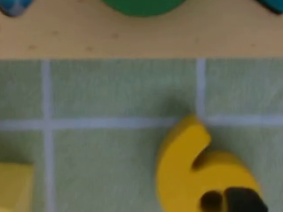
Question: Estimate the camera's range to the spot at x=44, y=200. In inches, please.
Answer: 7.0

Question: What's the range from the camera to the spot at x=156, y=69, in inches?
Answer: 6.7

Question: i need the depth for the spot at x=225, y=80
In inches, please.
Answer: 6.8

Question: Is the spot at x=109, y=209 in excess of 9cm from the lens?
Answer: Yes.

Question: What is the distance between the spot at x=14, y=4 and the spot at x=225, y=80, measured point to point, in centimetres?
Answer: 7.0

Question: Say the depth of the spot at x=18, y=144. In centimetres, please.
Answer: 17.3

